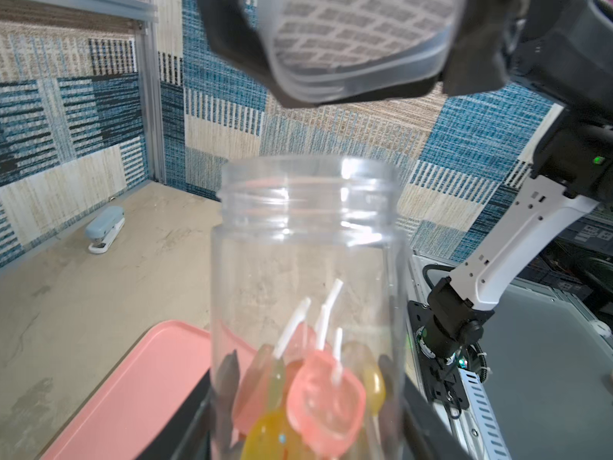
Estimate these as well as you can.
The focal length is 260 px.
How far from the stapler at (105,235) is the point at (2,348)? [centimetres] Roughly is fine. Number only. 21
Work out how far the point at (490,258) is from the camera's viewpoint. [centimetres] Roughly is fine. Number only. 37
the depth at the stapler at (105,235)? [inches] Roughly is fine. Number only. 20
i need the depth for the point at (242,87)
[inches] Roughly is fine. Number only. 24
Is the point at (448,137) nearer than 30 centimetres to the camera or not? Nope.
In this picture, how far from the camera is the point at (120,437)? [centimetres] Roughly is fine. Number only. 30
